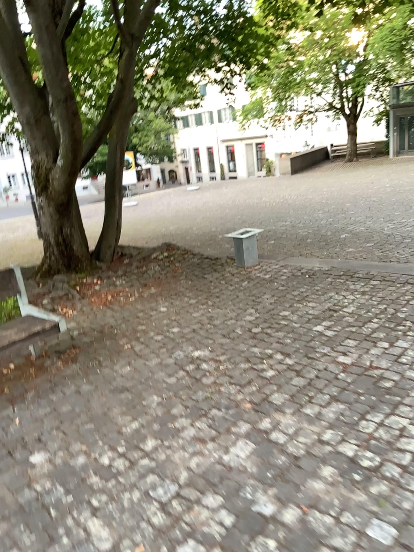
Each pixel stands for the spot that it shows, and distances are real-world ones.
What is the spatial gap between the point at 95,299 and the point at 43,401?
2044 millimetres

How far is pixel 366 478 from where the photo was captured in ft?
6.41

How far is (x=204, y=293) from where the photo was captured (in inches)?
185

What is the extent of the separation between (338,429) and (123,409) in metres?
1.24

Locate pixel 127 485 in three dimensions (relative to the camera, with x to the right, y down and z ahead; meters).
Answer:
(-0.37, 0.96, 2.10)

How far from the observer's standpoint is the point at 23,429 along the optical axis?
265cm

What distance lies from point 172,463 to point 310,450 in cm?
66

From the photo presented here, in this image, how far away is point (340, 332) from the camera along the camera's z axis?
3383mm

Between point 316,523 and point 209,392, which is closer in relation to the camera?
point 316,523

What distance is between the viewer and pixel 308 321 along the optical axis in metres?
3.66

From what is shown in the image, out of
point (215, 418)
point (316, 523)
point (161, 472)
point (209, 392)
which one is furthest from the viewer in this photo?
point (209, 392)

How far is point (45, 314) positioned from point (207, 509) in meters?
1.86

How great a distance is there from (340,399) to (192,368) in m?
1.03

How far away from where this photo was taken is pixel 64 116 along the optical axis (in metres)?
4.47

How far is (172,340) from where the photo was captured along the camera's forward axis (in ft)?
11.9

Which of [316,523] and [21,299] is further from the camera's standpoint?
[21,299]

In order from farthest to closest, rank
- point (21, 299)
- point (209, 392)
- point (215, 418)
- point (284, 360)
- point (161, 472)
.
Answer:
point (21, 299) → point (284, 360) → point (209, 392) → point (215, 418) → point (161, 472)

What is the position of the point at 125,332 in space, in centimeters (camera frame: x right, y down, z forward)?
(-71, 49, 393)

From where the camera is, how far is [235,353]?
327cm

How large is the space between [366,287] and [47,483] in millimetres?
3196

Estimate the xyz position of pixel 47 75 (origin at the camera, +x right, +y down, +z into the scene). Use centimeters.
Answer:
(-152, -189, 436)

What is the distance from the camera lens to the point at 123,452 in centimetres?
232
